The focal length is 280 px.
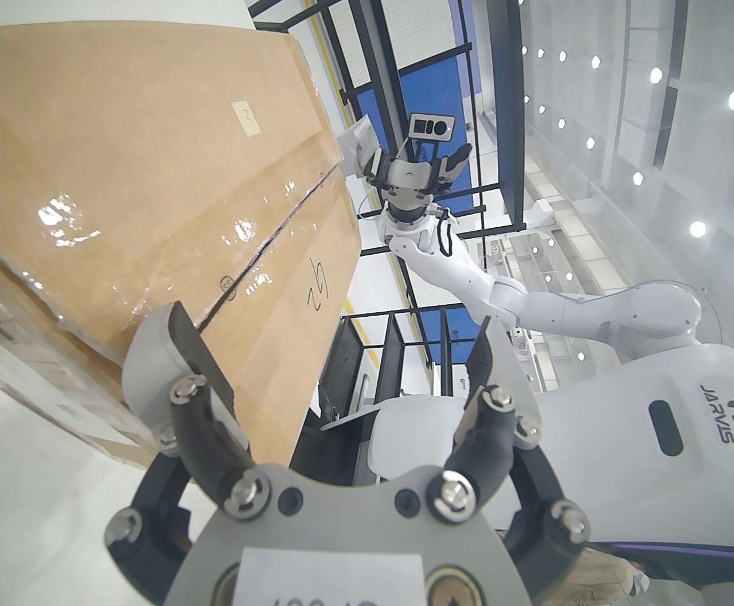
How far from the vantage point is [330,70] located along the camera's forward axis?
7.662 ft

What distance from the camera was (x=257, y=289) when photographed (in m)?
0.175

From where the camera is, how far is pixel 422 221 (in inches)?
17.15

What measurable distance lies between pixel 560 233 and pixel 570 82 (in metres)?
2.411

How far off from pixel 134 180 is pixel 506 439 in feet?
0.520

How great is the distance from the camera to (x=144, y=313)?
0.104m

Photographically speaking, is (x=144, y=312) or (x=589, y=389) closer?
(x=144, y=312)

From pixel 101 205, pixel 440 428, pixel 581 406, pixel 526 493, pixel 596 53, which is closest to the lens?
pixel 526 493

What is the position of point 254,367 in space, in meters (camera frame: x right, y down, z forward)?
(-0.058, 0.036, 0.165)

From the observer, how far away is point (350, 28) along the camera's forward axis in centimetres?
215.7

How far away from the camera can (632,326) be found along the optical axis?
1.448 ft

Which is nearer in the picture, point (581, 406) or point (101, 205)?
point (101, 205)

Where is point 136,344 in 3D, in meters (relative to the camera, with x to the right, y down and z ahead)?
(-0.064, 0.011, 0.080)

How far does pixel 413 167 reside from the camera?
1.189ft

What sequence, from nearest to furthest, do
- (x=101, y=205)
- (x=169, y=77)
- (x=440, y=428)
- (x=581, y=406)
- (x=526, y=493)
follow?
1. (x=526, y=493)
2. (x=101, y=205)
3. (x=169, y=77)
4. (x=581, y=406)
5. (x=440, y=428)

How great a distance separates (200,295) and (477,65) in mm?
3130

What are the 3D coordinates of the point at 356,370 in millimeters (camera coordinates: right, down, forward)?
(45, 470, 2072)

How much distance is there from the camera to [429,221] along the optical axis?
441 mm

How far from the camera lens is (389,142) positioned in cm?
82.0

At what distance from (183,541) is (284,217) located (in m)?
0.194

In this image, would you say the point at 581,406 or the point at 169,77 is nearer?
the point at 169,77

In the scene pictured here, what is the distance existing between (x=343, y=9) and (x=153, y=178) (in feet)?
10.063

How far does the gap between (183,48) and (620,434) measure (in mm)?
560
